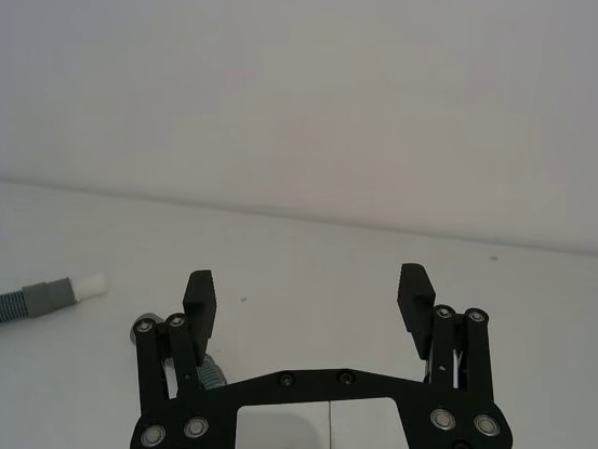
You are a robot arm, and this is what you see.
- What depth would a depth sensor at the camera report for the point at (x=346, y=350)?
(A) 0.16 meters (B) 0.33 meters (C) 0.23 meters (D) 0.11 meters
- (B) 0.33 meters
- distance from camera to the point at (x=590, y=74)?
(A) 0.36 meters (B) 0.72 meters (C) 0.19 meters
- (A) 0.36 meters
- does the point at (x=402, y=327) sit closer to the lens than the point at (x=385, y=245) does
(A) Yes (B) No
- (A) Yes
- Need the farther of the point at (x=448, y=350) and the point at (x=45, y=312) from the camera.
(A) the point at (x=448, y=350) (B) the point at (x=45, y=312)
- (B) the point at (x=45, y=312)
- Depth reading at the point at (x=226, y=167)?
(A) 2.21 meters (B) 0.48 meters (C) 1.03 meters
- (B) 0.48 meters
